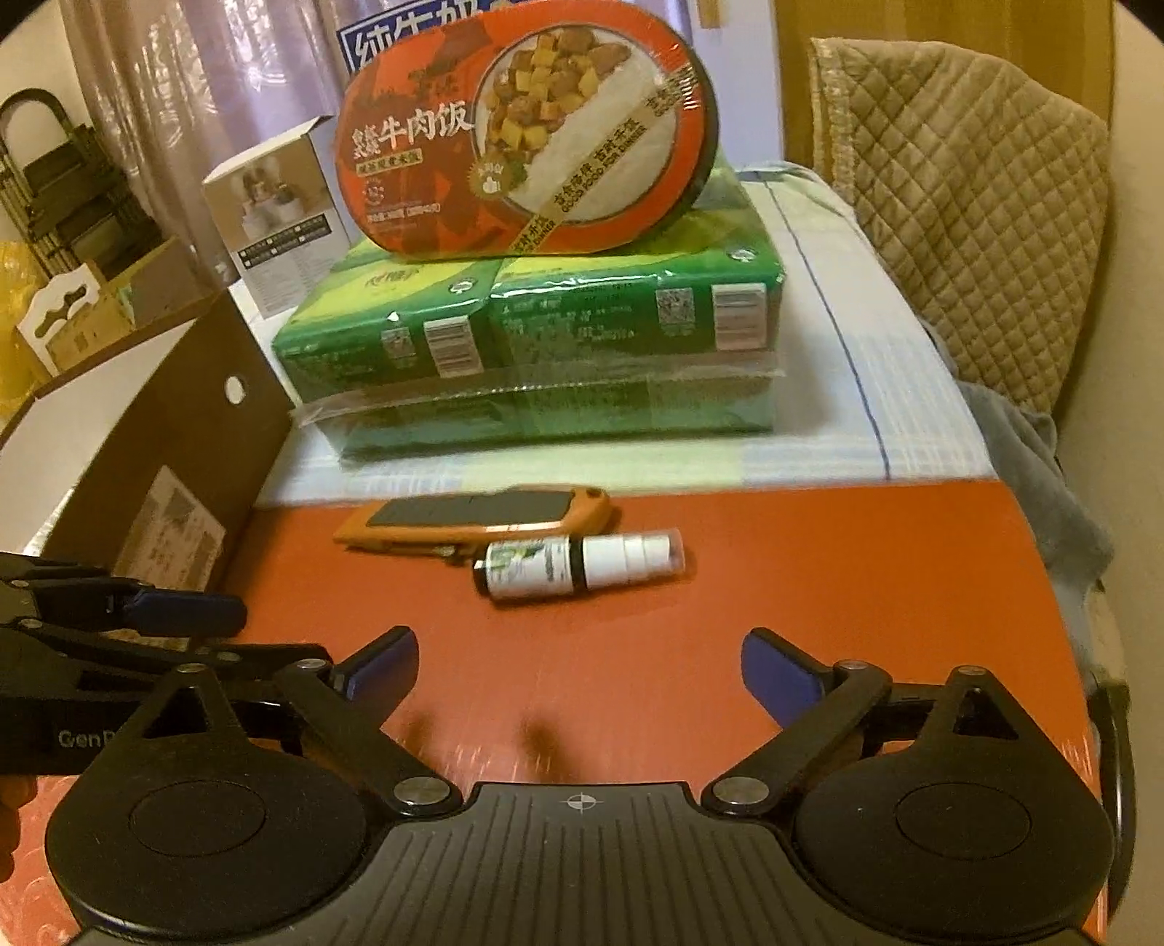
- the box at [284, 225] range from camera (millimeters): 446
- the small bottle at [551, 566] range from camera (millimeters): 225
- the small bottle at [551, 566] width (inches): 1
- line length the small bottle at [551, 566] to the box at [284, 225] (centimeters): 48
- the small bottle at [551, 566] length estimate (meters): 0.09
